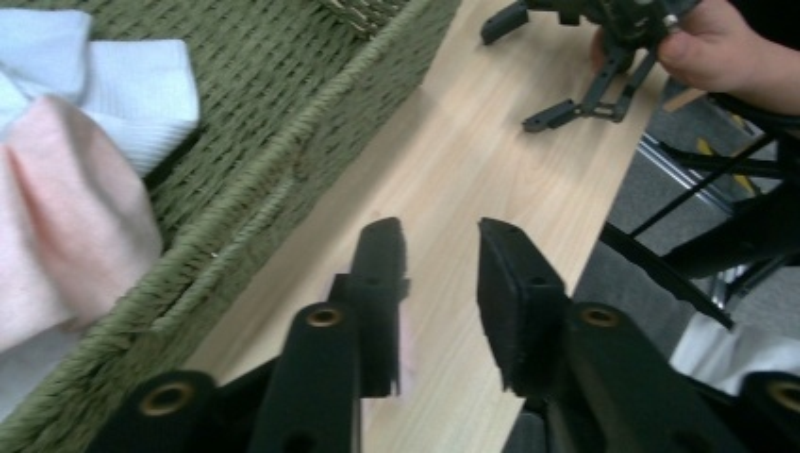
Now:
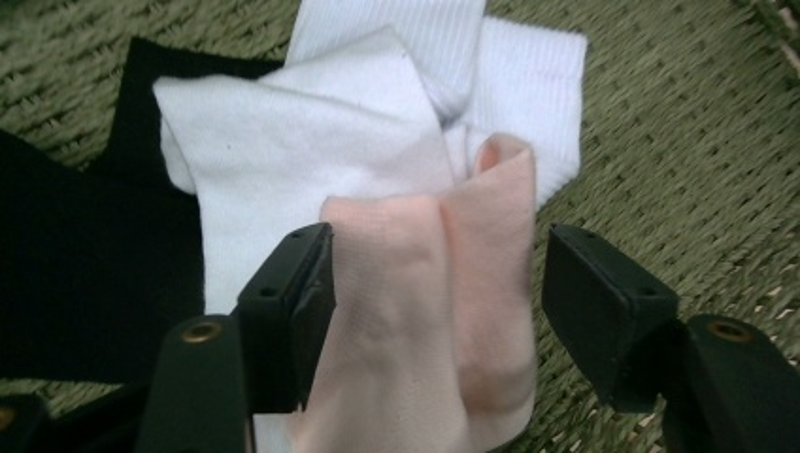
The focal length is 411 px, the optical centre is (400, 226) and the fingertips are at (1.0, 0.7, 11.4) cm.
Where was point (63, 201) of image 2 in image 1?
out of view
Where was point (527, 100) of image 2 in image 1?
[149, 89]
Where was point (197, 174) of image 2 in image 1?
out of view
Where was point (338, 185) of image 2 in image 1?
out of view
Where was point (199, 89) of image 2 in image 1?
out of view
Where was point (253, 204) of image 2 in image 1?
out of view
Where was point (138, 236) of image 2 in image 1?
out of view
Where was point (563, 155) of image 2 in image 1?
[185, 118]
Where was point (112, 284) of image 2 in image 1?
out of view
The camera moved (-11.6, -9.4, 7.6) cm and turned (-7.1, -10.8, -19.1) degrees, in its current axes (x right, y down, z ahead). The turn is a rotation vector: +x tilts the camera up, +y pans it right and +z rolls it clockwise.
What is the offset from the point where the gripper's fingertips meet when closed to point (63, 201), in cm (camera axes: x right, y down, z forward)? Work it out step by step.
Match in image 1: out of view, so can't triangulate
Estimated depth ≈ 11.9 cm
Right of the camera ≈ -9.9 cm
Down from the camera ≈ -0.8 cm
From the fingertips = (right, down, depth) - fingertips = (-9.9, -0.8, 11.9) - (1.0, 0.7, 11.4) = (-10.9, -1.5, 0.5) cm
Between the fingers? no
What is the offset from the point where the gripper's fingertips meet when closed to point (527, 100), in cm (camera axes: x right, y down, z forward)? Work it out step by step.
Match in image 1: (149, 89)
Lens distortion: small
Without the rotation = (149, 89) rotated by (7.1, 10.8, 19.1) degrees = (296, -18)
Parallax in x = 296 - 527 = -231 px
Pixels from centre = 296 - 400 = -104 px
Depth = (focal length · move right - pixels from centre · move ahead) / parallax = (411 · (-11.6) - (-104) · 7.6) / (-231) = (-4767.6 - (-790.4)) / (-231) = -3977.2 / (-231) = 17.2 cm
Right of the camera = (x - centre x) · depth / focal length = (527 - 400) · 17.2 / 411 = 5.3 cm
Down from the camera = (y - centre y) · depth / focal length = (100 - 226) · 17.2 / 411 = -5.3 cm
From the fingertips = (right, down, depth) - fingertips = (5.3, -5.3, 17.2) - (1.0, 0.7, 11.4) = (4.3, -6.0, 5.8) cm
Between the fingers? no
